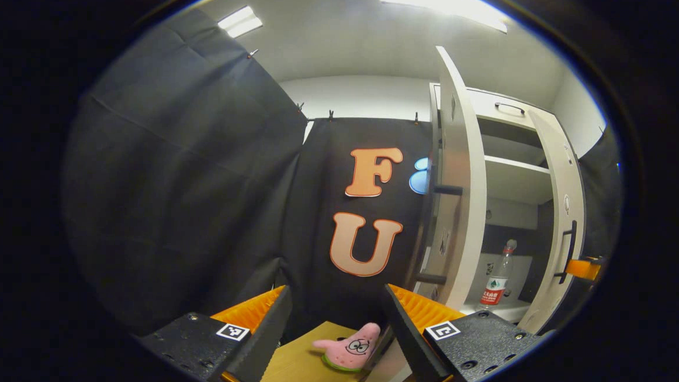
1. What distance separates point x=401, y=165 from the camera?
0.899 meters
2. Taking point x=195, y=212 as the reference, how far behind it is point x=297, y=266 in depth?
0.386 meters
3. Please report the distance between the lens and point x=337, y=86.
1.446 meters
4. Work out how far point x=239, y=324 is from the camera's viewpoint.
0.070 meters
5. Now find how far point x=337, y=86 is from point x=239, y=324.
1.802 meters
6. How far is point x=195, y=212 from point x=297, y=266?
0.573 meters
